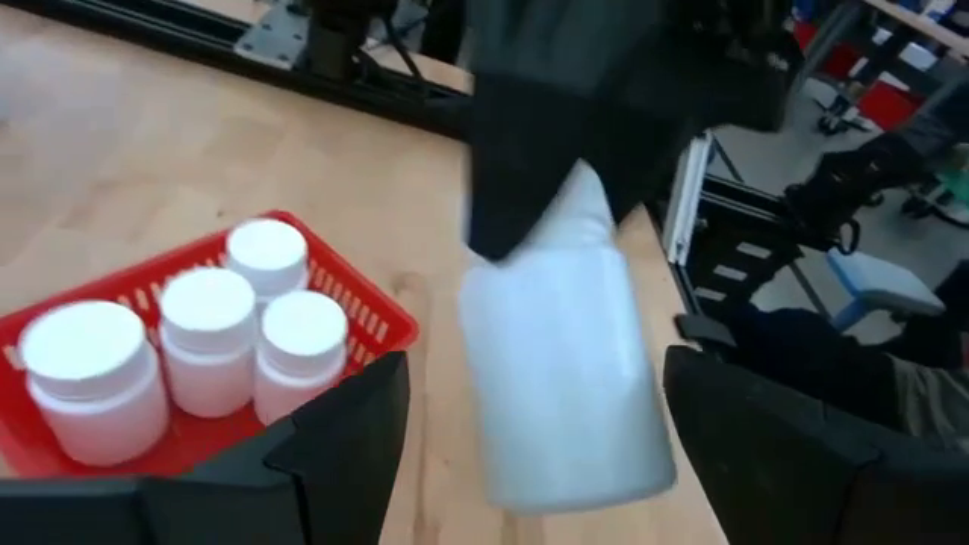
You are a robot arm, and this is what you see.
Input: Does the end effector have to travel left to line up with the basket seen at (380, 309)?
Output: yes
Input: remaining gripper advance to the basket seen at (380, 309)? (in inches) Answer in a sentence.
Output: Ignoring sideways offset, the basket seen at (380, 309) is ahead of the fingertips along the gripper's pointing direction by 5.6 in.
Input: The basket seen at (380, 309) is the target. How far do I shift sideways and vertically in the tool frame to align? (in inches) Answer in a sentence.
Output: To center the basket seen at (380, 309) on the tool axis, the gripper moves 2.7 in left and 1.9 in down.
